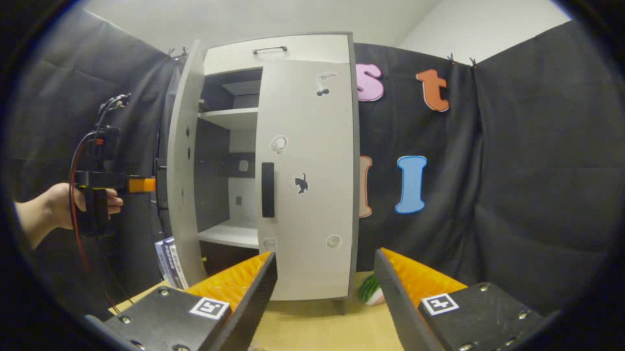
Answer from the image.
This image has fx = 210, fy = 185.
Compute the depth of pixel (394, 224) in camera coordinates.
a: 0.16 m
b: 0.92 m
c: 0.51 m
d: 0.28 m
b
What depth would a depth sensor at the camera report for pixel (457, 269)?
a: 0.58 m
b: 0.90 m
b
Depth to pixel (353, 77), please.
a: 0.14 m
b: 0.53 m
c: 0.27 m
b
please estimate depth for pixel (421, 149)
a: 0.62 m
b: 0.89 m
c: 1.29 m
b
